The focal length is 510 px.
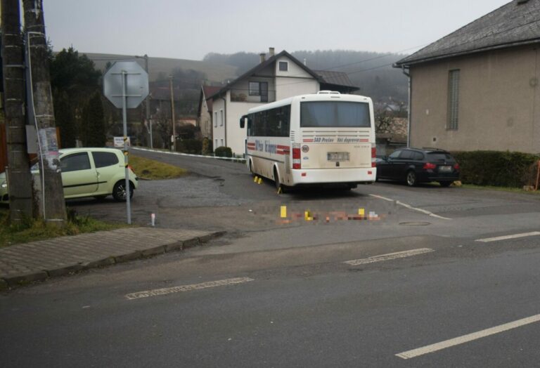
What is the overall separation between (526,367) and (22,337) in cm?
440

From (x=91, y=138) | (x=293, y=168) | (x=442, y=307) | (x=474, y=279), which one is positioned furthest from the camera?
(x=91, y=138)

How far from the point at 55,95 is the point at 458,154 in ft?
96.7

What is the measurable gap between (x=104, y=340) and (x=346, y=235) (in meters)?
6.41

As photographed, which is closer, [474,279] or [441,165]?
[474,279]

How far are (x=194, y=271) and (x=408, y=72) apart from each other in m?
27.0

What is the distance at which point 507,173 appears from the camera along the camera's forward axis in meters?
20.6

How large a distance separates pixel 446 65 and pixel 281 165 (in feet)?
52.1

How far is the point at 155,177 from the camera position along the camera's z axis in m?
25.5

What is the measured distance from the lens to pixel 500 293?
597cm

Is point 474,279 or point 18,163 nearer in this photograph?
point 474,279

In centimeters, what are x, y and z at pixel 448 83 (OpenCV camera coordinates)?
(984, -551, 2820)

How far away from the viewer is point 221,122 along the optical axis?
54.9 m

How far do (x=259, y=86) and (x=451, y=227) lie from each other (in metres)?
43.8

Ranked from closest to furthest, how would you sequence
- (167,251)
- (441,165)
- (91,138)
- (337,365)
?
(337,365), (167,251), (441,165), (91,138)

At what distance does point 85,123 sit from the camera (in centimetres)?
4031

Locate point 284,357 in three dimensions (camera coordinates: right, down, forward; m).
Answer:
(0.12, 1.43, 4.23)

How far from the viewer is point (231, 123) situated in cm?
5169

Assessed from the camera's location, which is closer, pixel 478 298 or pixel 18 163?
pixel 478 298

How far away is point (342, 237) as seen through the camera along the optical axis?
33.1 ft

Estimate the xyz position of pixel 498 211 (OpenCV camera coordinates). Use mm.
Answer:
(6021, 714, 13531)

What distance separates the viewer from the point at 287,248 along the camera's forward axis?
29.8 feet

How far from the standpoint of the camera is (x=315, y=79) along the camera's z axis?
53969mm
